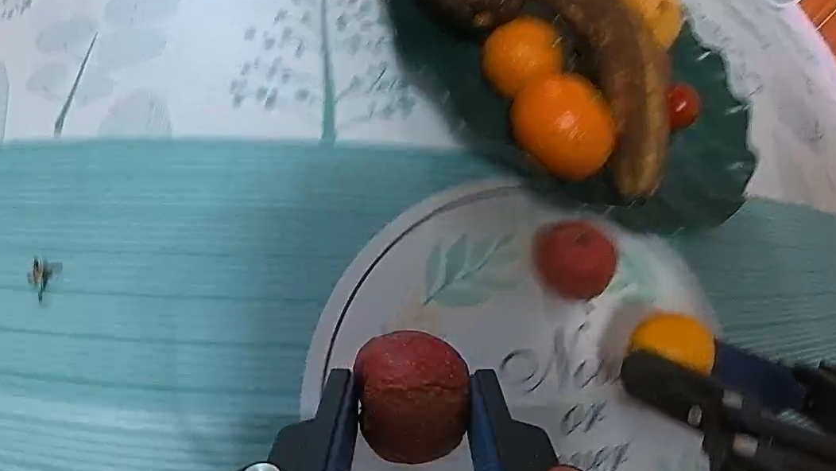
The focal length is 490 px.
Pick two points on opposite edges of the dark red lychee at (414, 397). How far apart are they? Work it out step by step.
Real size ≈ 3.3 cm
Endpoints: (406, 330), (422, 463)
Size in pixels = √((422 − 406)² + (463 − 330)²) = 134 px
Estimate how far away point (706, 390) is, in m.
0.13
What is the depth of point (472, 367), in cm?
17.9
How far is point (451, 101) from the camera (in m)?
0.19
